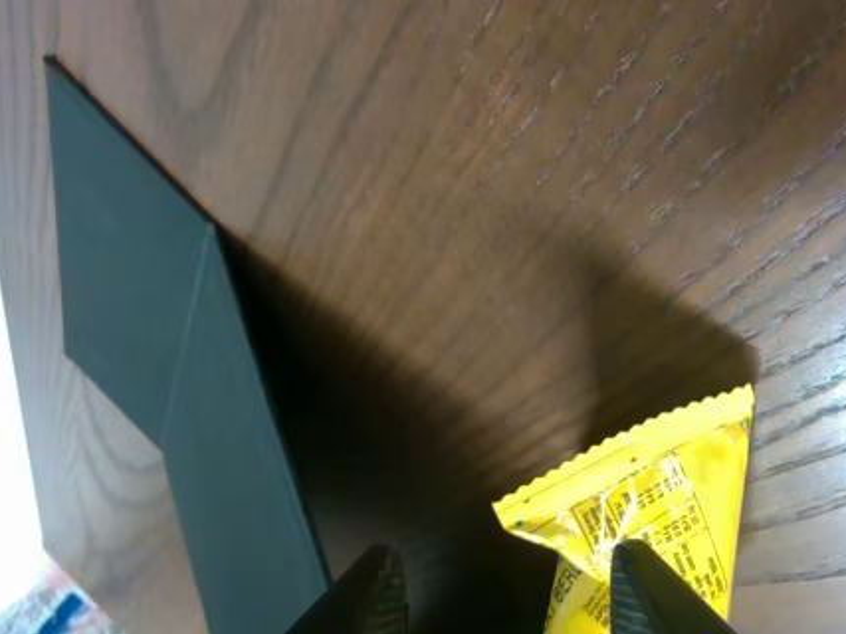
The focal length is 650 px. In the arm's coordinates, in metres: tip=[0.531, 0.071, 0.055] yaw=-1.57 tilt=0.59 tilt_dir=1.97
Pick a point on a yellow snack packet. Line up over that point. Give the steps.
Yellow snack packet: at (648, 488)
Spot straight below the gripper: (610, 431)
Error right in the picture ≈ 0.010 m
Error up in the picture ≈ -0.008 m
Picture right, in the arm's axes = (cos(yaw), sin(yaw)) = (cos(-1.57), sin(-1.57)) = (0.001, -1.000)
Picture up, in the arm's axes = (-sin(yaw), cos(yaw)) = (1.000, 0.001)
Move = error right · picture right + error up · picture up = 0.010 · (0.001, -1.000) + (-0.008) · (1.000, 0.001) = (-0.008, -0.010) m
Target = tip + move = (0.531, 0.071) + (-0.008, -0.010) = (0.523, 0.061) m
Length of the move = √((-0.008)² + (-0.010)²) = 0.013 m
Lined up to begin with (within 0.02 m)? 0.013 < 0.02, so yes
